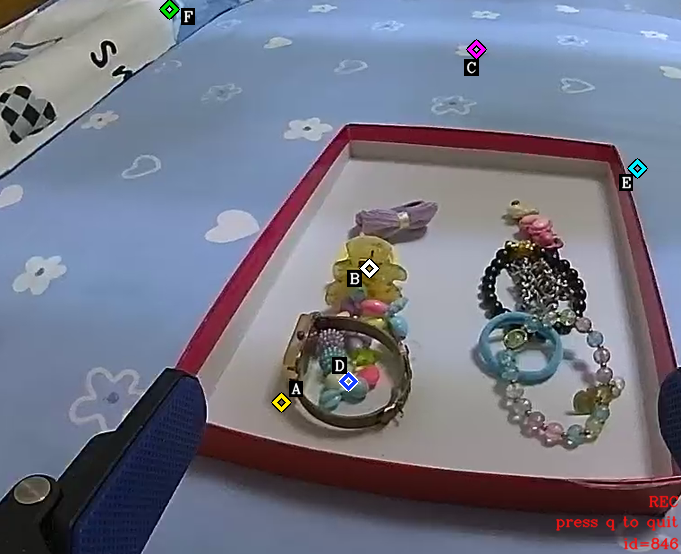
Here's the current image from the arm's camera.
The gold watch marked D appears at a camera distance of 9.8 inches.
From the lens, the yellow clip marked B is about 11.1 inches away.
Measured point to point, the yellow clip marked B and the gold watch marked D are 2.4 inches apart.
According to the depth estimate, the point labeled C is 23.4 inches from the camera.
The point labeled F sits 28.4 inches from the camera.
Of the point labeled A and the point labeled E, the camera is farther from the point labeled E.
